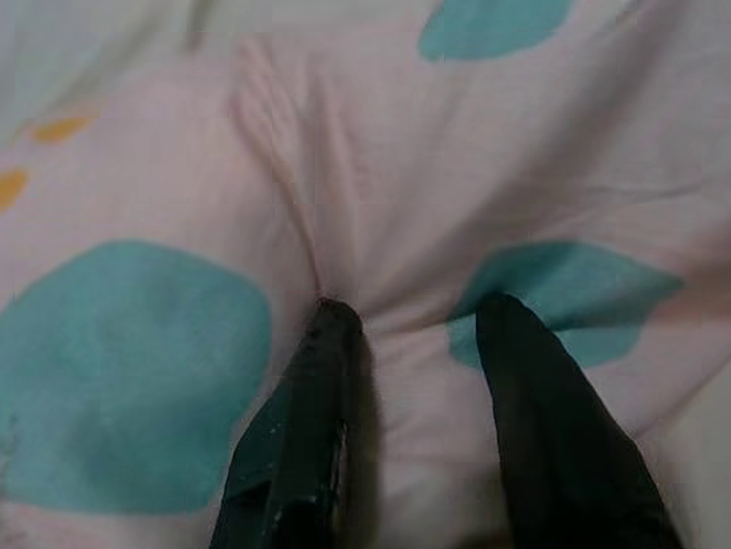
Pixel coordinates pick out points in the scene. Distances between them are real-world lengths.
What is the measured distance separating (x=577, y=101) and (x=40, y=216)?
101mm

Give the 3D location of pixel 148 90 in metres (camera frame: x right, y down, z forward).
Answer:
(-0.046, -0.039, 0.114)

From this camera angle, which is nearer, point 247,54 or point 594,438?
point 594,438

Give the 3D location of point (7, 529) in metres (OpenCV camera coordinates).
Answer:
(-0.055, 0.039, 0.084)

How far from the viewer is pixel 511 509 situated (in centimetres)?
7.8

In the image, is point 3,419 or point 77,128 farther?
point 77,128

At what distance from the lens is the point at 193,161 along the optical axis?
0.335 feet

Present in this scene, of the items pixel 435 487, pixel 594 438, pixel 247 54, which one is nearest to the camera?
pixel 594 438

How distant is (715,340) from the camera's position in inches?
3.88

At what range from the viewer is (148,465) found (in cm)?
8.5

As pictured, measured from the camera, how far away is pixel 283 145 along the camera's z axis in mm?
102

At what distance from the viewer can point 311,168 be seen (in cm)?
10.2

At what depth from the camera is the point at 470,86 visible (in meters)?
0.094

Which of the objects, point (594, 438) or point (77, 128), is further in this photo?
point (77, 128)

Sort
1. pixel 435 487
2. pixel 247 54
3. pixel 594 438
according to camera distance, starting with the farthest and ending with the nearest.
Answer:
pixel 247 54 > pixel 435 487 > pixel 594 438

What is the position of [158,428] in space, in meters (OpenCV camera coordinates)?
(-0.033, 0.025, 0.087)

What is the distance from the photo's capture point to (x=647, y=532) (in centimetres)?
6.0

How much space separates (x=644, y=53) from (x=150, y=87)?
0.312 feet

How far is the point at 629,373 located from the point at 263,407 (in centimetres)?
6.5

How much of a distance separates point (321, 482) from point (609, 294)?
0.204 feet

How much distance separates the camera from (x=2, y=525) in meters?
0.084

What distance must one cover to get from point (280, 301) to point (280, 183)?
0.073 ft
